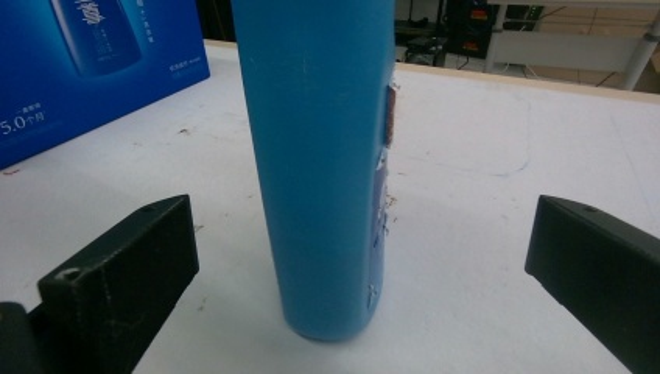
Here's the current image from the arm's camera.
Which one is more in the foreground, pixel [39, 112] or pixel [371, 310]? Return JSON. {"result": "pixel [371, 310]"}
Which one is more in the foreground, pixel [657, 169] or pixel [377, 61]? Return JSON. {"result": "pixel [377, 61]"}
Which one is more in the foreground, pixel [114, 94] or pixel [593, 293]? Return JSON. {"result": "pixel [593, 293]"}
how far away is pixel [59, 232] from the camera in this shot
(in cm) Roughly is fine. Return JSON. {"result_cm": 22}
